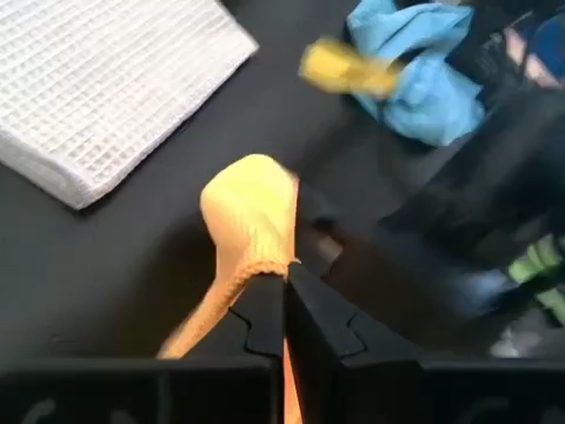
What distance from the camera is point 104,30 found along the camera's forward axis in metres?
0.261

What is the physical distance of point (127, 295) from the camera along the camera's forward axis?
22.5cm

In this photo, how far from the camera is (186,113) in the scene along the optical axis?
270 mm

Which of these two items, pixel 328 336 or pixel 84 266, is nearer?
pixel 328 336

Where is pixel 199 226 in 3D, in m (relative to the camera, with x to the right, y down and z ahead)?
(-0.058, 0.010, 0.261)

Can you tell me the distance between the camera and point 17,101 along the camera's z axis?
217mm

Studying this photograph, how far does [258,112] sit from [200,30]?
80mm

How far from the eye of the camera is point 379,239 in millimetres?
192

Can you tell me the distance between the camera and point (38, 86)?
0.741ft

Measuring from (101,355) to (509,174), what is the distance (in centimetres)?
22.6

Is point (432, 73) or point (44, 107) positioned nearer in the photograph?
point (44, 107)

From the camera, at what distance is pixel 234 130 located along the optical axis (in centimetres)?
30.1

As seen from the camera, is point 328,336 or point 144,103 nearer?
point 328,336

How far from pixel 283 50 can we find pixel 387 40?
0.376 feet

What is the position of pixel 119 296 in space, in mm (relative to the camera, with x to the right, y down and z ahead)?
(-99, 51, 222)

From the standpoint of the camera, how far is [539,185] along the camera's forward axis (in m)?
0.166

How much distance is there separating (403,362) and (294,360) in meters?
0.050

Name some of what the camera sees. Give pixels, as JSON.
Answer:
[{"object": "yellow-orange towel", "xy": [257, 236]}]
